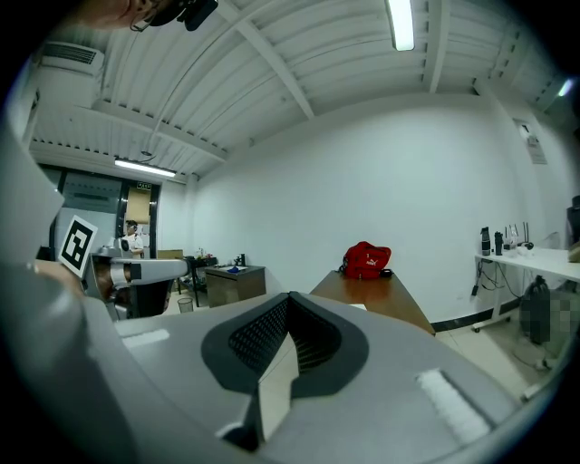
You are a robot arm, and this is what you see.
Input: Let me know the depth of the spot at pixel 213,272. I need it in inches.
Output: I'd say 65 inches.
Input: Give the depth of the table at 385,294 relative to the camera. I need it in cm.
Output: 64 centimetres, roughly.
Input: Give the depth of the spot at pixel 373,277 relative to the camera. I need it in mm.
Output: About 939 millimetres.
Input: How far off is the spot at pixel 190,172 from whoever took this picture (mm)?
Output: Roughly 2870 millimetres from the viewpoint.
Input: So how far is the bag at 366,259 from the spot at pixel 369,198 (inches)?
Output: It's about 23 inches.
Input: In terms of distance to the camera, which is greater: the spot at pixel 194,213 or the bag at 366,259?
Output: That would be the spot at pixel 194,213.
